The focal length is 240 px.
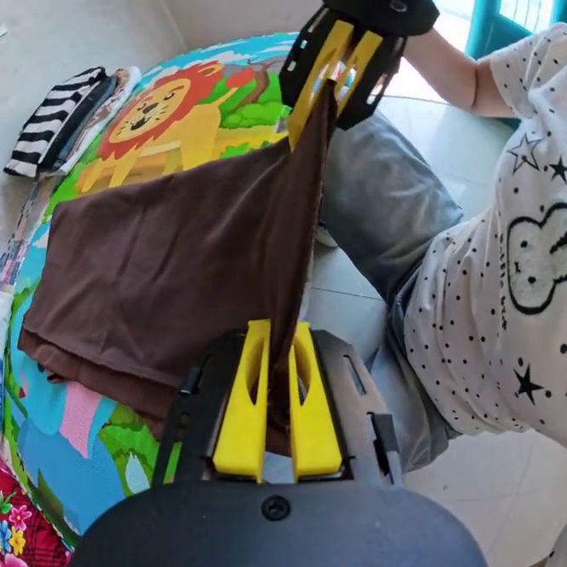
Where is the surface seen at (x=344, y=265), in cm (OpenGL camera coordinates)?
(29.0, 8.8, -112.6)

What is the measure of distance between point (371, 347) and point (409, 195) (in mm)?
684

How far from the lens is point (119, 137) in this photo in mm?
571

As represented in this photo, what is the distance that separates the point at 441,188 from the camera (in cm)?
49.7

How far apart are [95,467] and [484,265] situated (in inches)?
28.28

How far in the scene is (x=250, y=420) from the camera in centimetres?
6.7

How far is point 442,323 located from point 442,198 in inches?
13.36

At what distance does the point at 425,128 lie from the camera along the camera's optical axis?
1.37m

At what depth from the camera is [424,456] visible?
1.104 ft

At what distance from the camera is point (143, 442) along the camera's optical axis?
0.28 m

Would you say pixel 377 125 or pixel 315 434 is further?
pixel 377 125

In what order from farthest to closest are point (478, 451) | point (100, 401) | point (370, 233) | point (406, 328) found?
point (478, 451) > point (370, 233) > point (406, 328) > point (100, 401)

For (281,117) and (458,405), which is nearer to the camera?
(458,405)

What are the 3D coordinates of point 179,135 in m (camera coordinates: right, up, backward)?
(-0.238, 0.353, -0.479)

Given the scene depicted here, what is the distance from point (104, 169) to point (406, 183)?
77.6cm

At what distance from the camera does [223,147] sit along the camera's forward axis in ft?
1.42

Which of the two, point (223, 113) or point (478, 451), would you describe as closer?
point (223, 113)

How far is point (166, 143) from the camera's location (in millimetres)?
480

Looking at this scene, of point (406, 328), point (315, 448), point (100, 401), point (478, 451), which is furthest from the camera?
point (478, 451)

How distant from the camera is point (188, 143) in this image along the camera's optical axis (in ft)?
1.50

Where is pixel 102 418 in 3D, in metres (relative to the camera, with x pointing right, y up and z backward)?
(-0.316, -0.221, -0.298)

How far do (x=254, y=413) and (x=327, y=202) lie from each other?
1.995ft

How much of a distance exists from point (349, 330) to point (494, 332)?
2.645 feet
